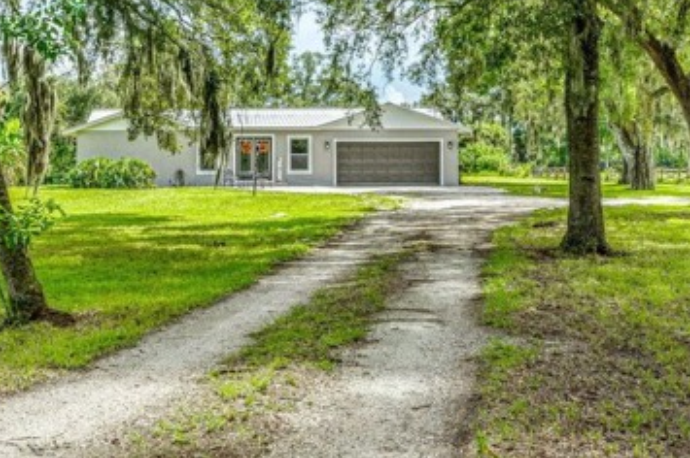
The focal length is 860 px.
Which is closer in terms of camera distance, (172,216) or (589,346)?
(589,346)

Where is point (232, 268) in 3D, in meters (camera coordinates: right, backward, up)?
(-1.57, -11.75, -0.53)

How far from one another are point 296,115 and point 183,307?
29.0m

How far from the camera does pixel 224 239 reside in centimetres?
1572

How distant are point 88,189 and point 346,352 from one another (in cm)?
2742

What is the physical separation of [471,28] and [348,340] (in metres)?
7.24

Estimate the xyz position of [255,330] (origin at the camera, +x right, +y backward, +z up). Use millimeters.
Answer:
(-801, -7552, -876)

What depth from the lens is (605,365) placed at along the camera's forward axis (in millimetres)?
6563

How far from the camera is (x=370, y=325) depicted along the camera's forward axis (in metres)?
7.73

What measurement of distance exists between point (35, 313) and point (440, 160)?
30.5 meters

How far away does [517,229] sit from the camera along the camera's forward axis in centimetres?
1703

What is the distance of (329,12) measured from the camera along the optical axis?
1357 cm

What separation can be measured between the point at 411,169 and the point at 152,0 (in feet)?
85.4

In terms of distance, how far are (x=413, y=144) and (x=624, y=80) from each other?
17455 mm

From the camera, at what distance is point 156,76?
13443 millimetres

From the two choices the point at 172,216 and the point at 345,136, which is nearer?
the point at 172,216

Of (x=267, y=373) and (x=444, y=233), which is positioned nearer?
(x=267, y=373)

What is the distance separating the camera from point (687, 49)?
2189cm

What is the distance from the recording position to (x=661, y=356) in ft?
23.0

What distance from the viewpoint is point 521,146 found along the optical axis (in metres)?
49.8

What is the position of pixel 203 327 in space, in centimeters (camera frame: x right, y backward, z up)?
(-130, -779, -88)

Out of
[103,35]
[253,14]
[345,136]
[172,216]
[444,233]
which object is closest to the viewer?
[103,35]

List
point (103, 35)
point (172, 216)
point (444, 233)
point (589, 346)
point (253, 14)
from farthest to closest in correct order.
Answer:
1. point (172, 216)
2. point (444, 233)
3. point (253, 14)
4. point (103, 35)
5. point (589, 346)
